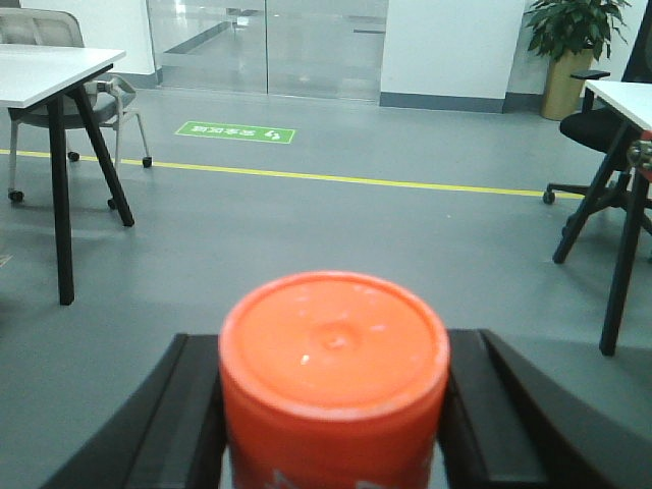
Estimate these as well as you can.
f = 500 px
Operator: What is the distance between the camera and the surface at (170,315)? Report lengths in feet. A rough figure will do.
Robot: 6
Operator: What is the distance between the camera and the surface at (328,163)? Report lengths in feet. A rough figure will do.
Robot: 10
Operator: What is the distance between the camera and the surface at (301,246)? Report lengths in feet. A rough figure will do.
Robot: 7
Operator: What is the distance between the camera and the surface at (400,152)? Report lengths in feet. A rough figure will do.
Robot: 10
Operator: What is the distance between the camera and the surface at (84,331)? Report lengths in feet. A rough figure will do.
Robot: 5
